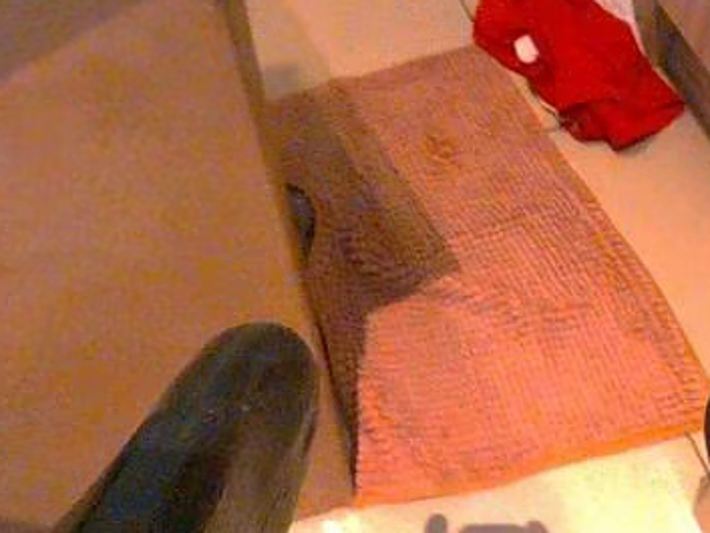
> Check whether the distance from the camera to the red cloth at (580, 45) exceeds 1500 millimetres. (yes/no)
no
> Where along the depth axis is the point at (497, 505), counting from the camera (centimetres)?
roughly 64.5 centimetres
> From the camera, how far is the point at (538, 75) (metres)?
roughly 0.959 metres
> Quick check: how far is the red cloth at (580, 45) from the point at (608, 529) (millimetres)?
roughly 566 millimetres
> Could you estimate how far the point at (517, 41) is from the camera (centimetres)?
roughly 99.1 centimetres
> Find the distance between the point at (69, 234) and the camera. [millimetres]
roughly 350 millimetres
